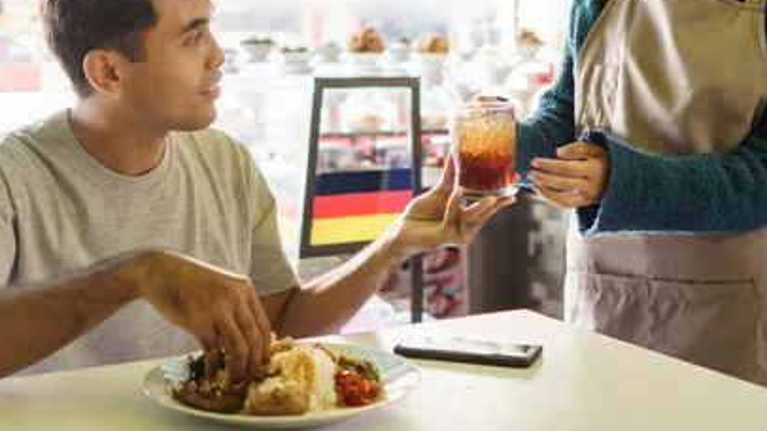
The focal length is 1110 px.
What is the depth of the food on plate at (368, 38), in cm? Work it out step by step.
Edges: (347, 44), (384, 44)
Real span across the line of sight ≈ 16.9 cm
Apparent span = 384 - 347 = 37 px
Depth = focal length · real span / apparent span = 1110 · 16.9 / 37 = 507.0 cm
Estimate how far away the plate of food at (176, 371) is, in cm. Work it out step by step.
Edges: (151, 399), (417, 368)
Real span across the line of sight ≈ 32.1 cm
Apparent span = √((417 - 151)² + (399 - 368)²) = 268 px
Depth = focal length · real span / apparent span = 1110 · 32.1 / 268 = 133.0 cm
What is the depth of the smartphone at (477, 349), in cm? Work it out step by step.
Edges: (395, 344), (540, 357)
Real span across the line of sight ≈ 20.8 cm
Apparent span = √((540 - 395)² + (357 - 344)²) = 146 px
Depth = focal length · real span / apparent span = 1110 · 20.8 / 146 = 158.1 cm
